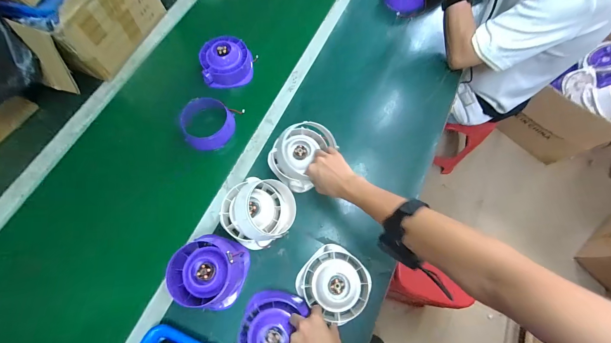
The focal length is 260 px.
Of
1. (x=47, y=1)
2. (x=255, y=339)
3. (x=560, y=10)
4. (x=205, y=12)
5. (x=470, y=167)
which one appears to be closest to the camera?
(x=255, y=339)

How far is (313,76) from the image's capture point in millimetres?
714

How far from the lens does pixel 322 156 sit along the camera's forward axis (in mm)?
526

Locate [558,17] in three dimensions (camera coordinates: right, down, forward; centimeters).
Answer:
(53.5, -32.6, 54.7)

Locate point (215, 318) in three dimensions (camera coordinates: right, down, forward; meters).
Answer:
(-0.180, 0.294, 0.518)

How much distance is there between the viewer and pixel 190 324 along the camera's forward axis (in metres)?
0.515

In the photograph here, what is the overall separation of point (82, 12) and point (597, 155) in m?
2.211

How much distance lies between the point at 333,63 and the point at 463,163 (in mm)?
989

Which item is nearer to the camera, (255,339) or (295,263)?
(255,339)

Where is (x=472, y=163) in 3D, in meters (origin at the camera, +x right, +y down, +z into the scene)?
(0.860, -0.043, 1.330)

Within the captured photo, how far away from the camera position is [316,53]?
736 mm

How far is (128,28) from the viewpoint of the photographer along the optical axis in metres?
0.677

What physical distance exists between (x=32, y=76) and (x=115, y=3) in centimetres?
25.2

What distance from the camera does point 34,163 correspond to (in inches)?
24.71

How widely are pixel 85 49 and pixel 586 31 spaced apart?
3.759 ft

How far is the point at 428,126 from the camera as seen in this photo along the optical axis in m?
0.631

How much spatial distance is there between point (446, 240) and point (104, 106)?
2.776 feet

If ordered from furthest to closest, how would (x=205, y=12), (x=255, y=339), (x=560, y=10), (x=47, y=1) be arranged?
1. (x=205, y=12)
2. (x=47, y=1)
3. (x=560, y=10)
4. (x=255, y=339)

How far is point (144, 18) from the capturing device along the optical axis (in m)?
0.709

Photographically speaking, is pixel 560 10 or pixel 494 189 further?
pixel 494 189

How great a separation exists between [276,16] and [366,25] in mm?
313

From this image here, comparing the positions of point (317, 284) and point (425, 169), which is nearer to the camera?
point (317, 284)

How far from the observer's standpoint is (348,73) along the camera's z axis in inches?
28.32
